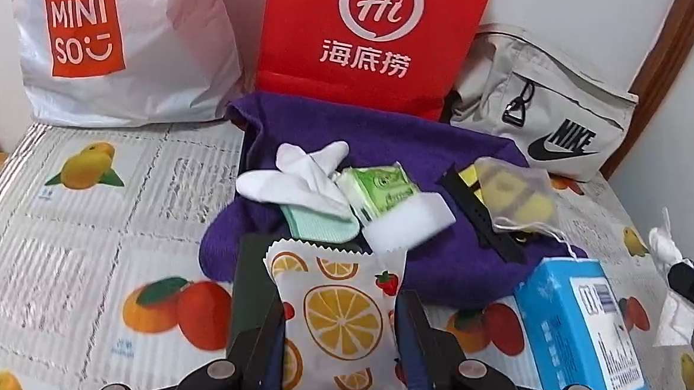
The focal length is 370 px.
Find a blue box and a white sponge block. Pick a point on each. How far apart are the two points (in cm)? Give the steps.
Blue box: pixel (583, 330), depth ≈ 23.2 cm
White sponge block: pixel (407, 226), depth ≈ 24.2 cm
Gap across the image ≈ 16.8 cm
Depth gap = 24.2 − 23.2 = 1.0 cm
Straight-line distance = √(gap across the image² + depth gap²) = √(16.8² + 1.0²) = 16.8 cm
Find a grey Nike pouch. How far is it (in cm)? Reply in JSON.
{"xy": [547, 110], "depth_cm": 41.6}
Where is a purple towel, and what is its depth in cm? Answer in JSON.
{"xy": [410, 151], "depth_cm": 41.7}
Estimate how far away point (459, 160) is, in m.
0.433
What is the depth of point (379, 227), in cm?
24.9
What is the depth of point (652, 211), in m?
0.552
